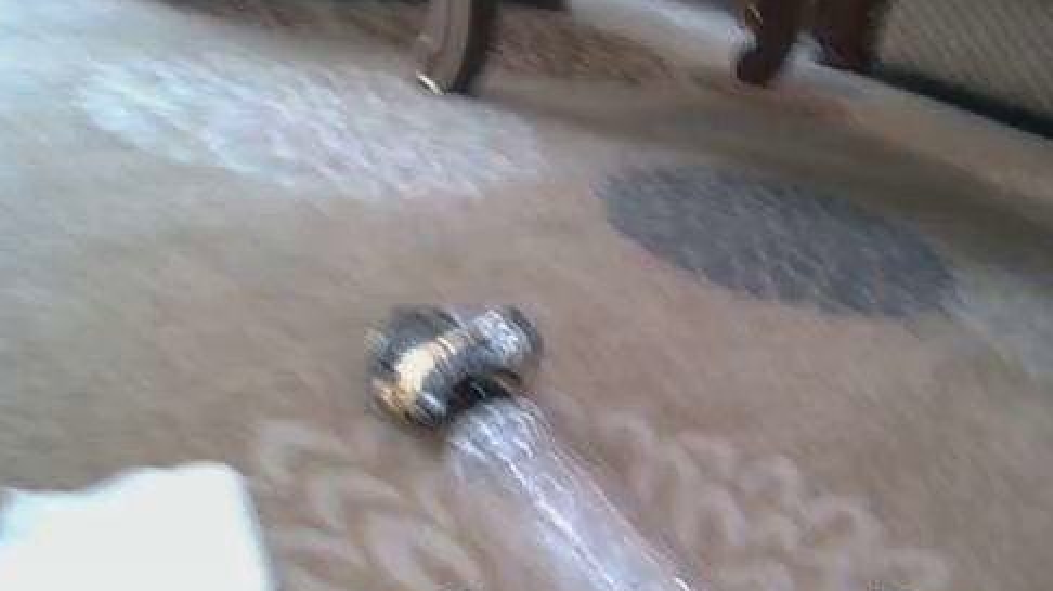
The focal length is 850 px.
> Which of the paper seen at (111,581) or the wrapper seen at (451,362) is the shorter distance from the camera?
The paper
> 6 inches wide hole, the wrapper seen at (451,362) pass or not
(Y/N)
Y
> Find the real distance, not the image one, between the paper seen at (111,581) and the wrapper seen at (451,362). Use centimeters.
About 19.3 centimeters
